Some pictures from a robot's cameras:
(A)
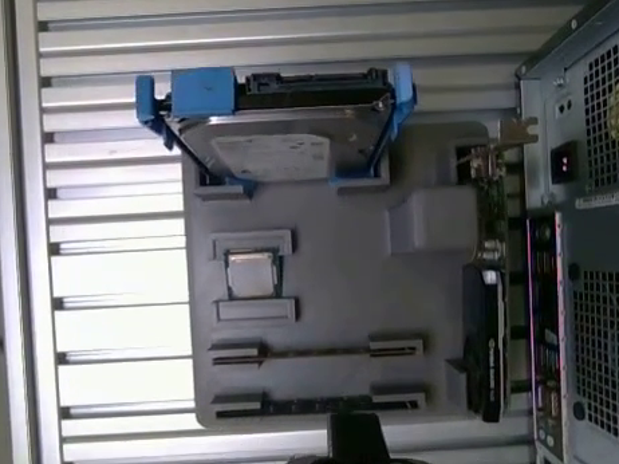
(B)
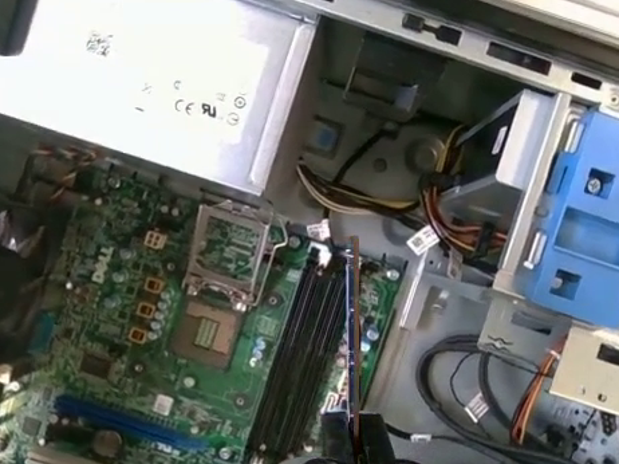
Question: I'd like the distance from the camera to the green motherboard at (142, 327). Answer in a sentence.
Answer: The green motherboard at (142, 327) sits about 369 mm away.

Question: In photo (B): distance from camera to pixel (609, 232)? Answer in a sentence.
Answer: It's 219 mm away.

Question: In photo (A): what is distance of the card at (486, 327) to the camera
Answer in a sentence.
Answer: The depth is 296 mm.

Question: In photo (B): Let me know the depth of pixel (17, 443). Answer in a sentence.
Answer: It's about 370 mm away.

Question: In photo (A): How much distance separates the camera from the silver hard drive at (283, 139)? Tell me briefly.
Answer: 261 mm.

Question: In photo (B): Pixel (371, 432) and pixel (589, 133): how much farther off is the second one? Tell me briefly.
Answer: Just about 72 mm.

